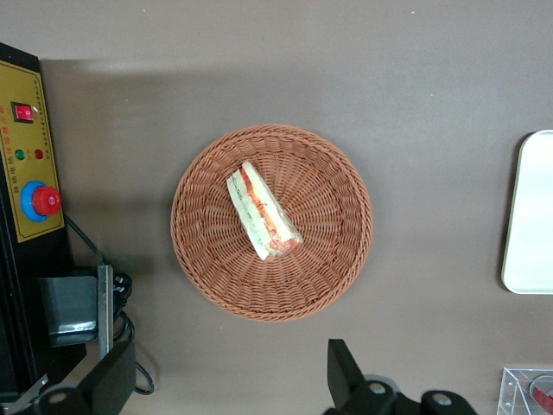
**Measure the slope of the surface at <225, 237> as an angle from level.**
Approximately 4 deg

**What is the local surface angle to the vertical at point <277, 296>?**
Approximately 49 deg

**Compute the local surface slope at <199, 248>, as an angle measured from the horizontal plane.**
Approximately 48 deg

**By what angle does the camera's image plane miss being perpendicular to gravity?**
Approximately 8 deg

